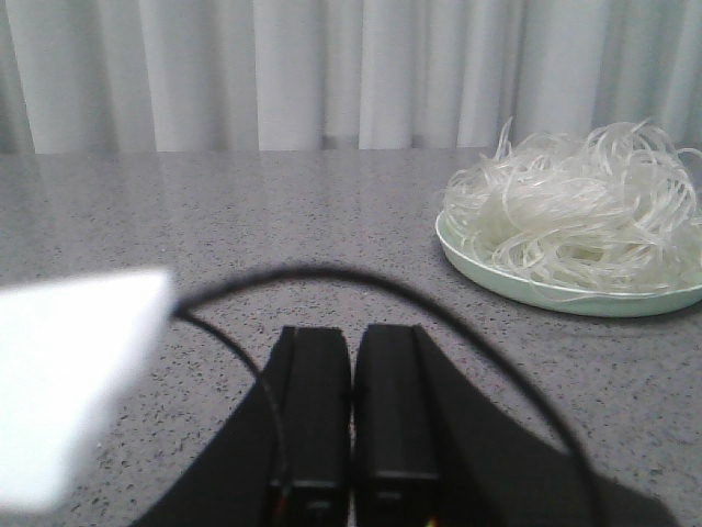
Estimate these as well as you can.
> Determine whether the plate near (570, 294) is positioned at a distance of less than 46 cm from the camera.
Yep.
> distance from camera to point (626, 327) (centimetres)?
29.5
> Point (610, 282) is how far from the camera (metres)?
0.296
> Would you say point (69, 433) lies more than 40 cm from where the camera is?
Nope.
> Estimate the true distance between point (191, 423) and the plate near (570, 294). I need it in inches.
8.1
